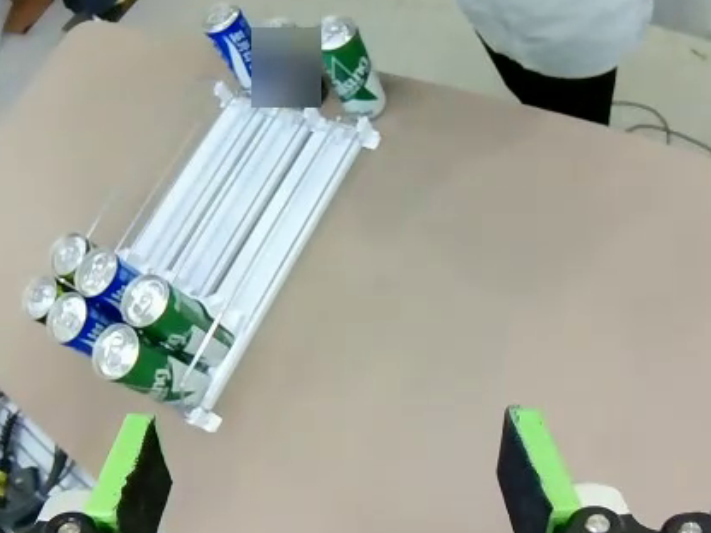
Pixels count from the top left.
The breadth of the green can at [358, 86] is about 5 centimetres.
